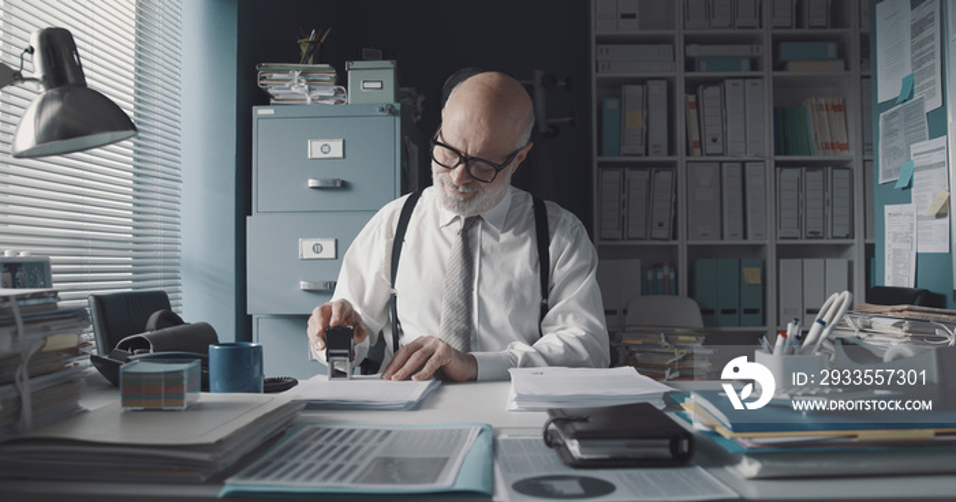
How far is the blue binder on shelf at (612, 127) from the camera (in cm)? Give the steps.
Endpoints: (610, 97), (610, 156)
True span: about 30.4 cm
Span in the image = 156 - 97 = 59 px
Focal length: about 650 px
Depth = focal length * true span / span in the image = 650 * 30.4 / 59 = 334.9 cm
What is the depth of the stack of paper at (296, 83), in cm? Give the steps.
Endpoints: (257, 85), (344, 87)
True span: about 34.4 cm
Span in the image = sqrt((344 - 257)^2 + (87 - 85)^2) = 87 px
Depth = focal length * true span / span in the image = 650 * 34.4 / 87 = 257.0 cm
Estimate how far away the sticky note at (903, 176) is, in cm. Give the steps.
Endpoints: (910, 160), (901, 189)
True span: about 9.2 cm
Span in the image = sqrt((910 - 901)^2 + (189 - 160)^2) = 30 px
Depth = focal length * true span / span in the image = 650 * 9.2 / 30 = 199.3 cm
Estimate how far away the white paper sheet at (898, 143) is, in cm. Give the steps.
Endpoints: (896, 105), (896, 180)
True span: about 23.4 cm
Span in the image = 180 - 105 = 75 px
Depth = focal length * true span / span in the image = 650 * 23.4 / 75 = 202.8 cm
